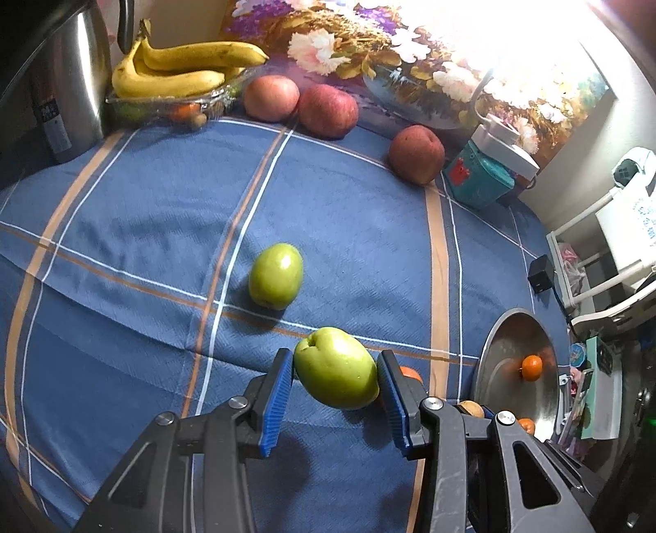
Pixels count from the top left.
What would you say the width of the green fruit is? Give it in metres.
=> Approx. 0.035 meters.
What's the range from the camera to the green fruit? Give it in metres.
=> Approx. 0.109 meters.
